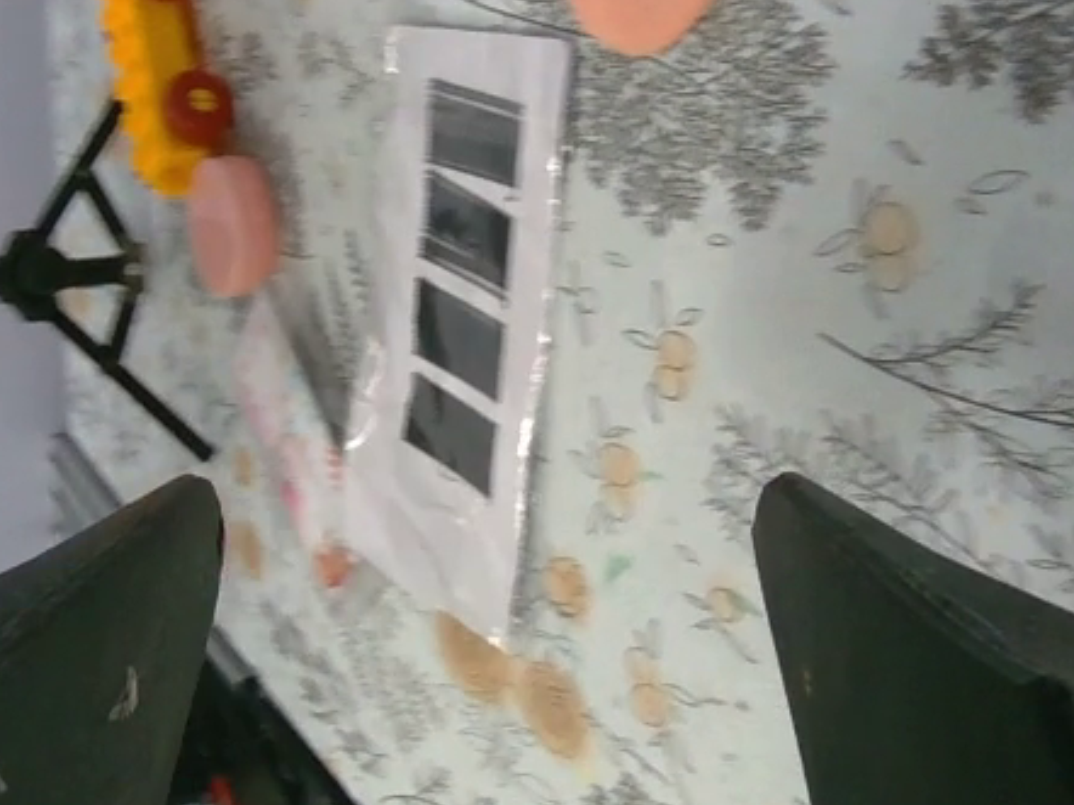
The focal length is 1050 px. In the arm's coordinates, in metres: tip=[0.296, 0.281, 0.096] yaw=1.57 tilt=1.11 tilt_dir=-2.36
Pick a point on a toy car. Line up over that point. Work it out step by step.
Toy car: pixel (171, 98)
Spot straight below the gripper: (873, 410)
Offset right in the picture: about -0.298 m
Offset up in the picture: about 0.073 m
Picture right, in the arm's axes = (cos(yaw), sin(yaw)) = (cos(1.57), sin(1.57)) = (0.001, 1.000)
Picture up, in the arm's axes = (-sin(yaw), cos(yaw)) = (-1.000, 0.001)
Move = offset right * picture right + offset up * picture up = -0.298 * (0.001, 1.000) + 0.073 * (-1.000, 0.001) = (-0.073, -0.298) m
New position = tip + move = (0.296, 0.281) + (-0.073, -0.298) = (0.223, -0.017) m
Length of the move = sqrt((-0.073)^2 + (-0.298)^2) = 0.307 m
Lined up already (within 0.02 m)? 0.307 >= 0.02, so no
